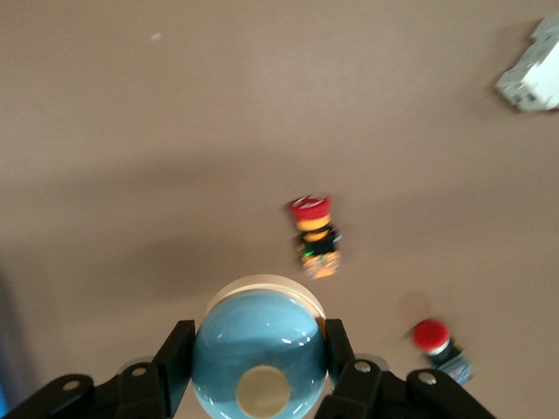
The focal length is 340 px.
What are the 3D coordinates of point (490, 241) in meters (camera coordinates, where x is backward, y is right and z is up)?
(-0.370, 0.230, -0.034)

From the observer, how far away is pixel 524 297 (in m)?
0.391

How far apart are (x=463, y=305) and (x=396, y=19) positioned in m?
0.314

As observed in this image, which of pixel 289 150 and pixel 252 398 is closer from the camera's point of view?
pixel 252 398

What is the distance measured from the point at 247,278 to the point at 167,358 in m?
0.047

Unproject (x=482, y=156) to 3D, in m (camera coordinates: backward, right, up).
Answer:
(-0.346, 0.207, 0.056)

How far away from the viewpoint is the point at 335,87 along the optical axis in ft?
1.046

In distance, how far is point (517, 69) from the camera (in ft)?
1.023

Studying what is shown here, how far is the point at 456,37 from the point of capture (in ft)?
1.034

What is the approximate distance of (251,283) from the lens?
5.88 inches

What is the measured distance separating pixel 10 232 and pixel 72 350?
5.52 inches

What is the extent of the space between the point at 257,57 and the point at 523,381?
1.624 feet

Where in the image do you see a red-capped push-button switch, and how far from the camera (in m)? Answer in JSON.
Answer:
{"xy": [315, 236], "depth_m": 0.324}

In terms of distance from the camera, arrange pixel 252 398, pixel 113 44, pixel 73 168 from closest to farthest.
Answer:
1. pixel 252 398
2. pixel 113 44
3. pixel 73 168

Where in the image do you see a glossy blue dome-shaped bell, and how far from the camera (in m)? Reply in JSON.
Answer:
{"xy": [254, 327], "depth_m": 0.127}

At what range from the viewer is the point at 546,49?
29.9 cm

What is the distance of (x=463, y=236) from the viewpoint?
1.200 feet

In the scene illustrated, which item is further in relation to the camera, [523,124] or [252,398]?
[523,124]

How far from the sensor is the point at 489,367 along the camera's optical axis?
16.20 inches
